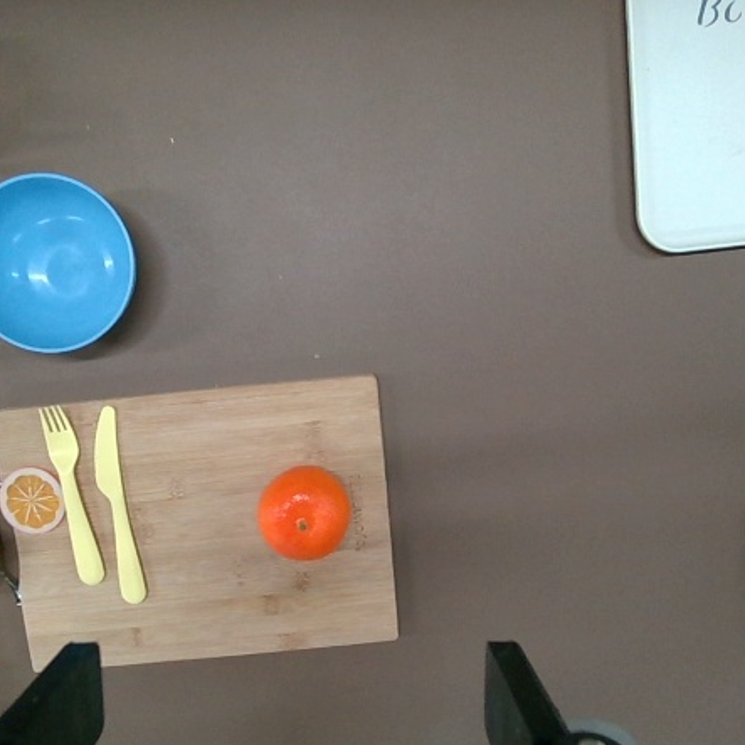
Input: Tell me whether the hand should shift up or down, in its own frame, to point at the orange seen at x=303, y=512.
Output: Down
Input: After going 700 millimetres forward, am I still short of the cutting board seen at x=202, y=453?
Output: No
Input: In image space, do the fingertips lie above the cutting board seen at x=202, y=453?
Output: No
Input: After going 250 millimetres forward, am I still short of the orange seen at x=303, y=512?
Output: Yes
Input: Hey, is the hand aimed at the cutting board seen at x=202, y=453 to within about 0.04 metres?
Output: No
